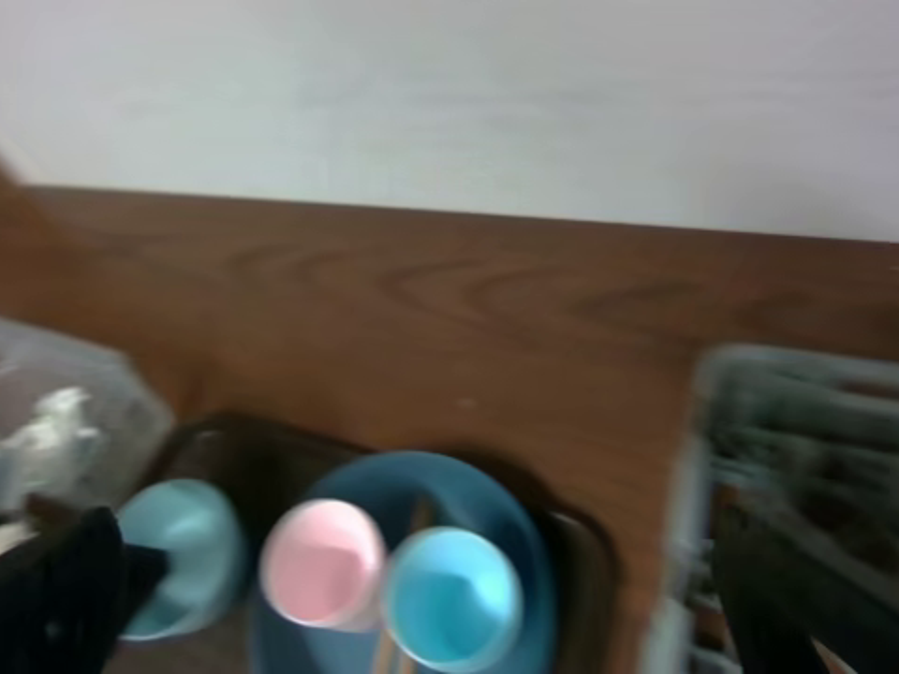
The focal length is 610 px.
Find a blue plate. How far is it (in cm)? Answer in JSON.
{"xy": [383, 480], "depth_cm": 46.5}
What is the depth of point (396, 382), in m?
0.554
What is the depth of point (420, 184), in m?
0.647
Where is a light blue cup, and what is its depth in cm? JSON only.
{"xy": [454, 592], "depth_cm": 42.4}
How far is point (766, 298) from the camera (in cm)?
49.9
